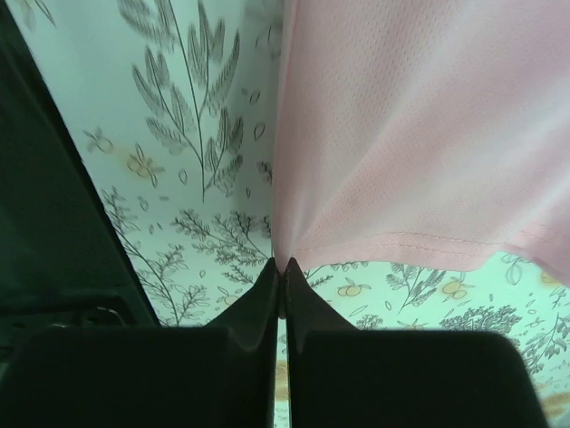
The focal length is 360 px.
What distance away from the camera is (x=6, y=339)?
206mm

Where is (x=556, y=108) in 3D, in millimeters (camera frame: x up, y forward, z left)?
(40, 134, -103)

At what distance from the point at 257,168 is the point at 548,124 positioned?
0.116 meters

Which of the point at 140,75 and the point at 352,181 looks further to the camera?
the point at 352,181

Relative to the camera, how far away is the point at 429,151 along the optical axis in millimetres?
144

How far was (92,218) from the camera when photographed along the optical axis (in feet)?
0.511

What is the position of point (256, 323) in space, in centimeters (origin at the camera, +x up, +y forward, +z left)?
(-2.5, 8.0, 0.6)

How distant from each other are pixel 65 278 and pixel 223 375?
0.180 m

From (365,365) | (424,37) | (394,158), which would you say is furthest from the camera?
(394,158)

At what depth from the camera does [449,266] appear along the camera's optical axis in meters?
0.190

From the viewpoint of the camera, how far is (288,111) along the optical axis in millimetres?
127

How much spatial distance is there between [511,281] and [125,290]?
22.3cm

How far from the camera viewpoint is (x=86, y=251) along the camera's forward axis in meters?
0.169

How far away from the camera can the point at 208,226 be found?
0.163 m

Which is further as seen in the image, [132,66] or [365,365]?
[132,66]

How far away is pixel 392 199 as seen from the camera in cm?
15.7

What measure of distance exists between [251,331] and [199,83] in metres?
0.086

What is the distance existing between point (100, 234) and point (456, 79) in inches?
6.32

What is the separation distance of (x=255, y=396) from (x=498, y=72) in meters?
0.133

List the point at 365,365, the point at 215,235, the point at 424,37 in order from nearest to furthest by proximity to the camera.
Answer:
the point at 365,365
the point at 424,37
the point at 215,235

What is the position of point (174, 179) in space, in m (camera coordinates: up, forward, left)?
(0.014, 0.145, 0.045)

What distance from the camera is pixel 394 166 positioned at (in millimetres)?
147

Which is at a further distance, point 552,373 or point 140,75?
point 552,373
